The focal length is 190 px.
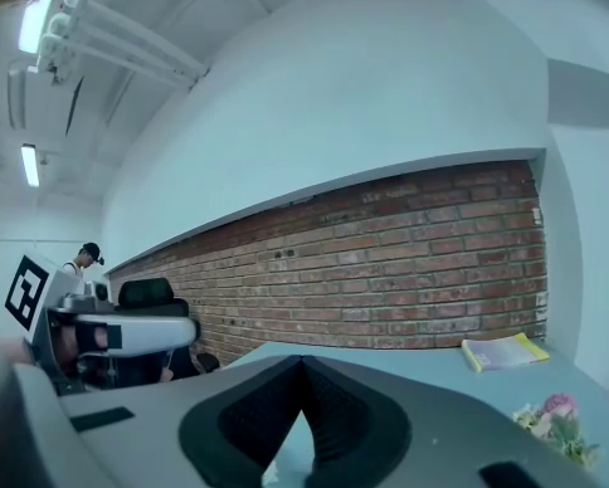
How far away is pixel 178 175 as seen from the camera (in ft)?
3.941

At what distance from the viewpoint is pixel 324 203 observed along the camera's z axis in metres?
0.832

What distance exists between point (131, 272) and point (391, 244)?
297.7cm

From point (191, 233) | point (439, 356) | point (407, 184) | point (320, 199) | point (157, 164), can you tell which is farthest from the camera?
point (157, 164)

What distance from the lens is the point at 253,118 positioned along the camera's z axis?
887mm

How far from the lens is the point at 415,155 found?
0.547 metres

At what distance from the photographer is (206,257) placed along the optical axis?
1182 mm

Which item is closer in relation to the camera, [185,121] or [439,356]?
[439,356]

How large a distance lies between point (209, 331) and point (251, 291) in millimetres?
524

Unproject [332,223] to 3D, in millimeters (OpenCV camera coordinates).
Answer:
(120, -90, 807)

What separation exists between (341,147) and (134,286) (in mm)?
1381

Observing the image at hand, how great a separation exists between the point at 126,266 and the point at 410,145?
3.374 meters

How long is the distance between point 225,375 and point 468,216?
32.34 inches

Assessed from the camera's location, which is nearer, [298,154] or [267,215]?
[298,154]

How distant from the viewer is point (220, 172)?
96.6cm

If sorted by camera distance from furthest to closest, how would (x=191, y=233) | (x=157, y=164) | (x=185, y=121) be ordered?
(x=157, y=164)
(x=185, y=121)
(x=191, y=233)

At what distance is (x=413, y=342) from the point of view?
0.616 metres

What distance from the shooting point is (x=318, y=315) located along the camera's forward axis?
80.1 centimetres

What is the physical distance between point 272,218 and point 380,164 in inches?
22.14

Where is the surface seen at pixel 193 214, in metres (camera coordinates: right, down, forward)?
(-0.674, -0.190, 1.063)

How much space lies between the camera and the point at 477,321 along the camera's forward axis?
51.7cm

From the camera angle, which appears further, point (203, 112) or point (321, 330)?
point (203, 112)

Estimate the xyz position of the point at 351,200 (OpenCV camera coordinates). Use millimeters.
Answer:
(195, -182, 777)
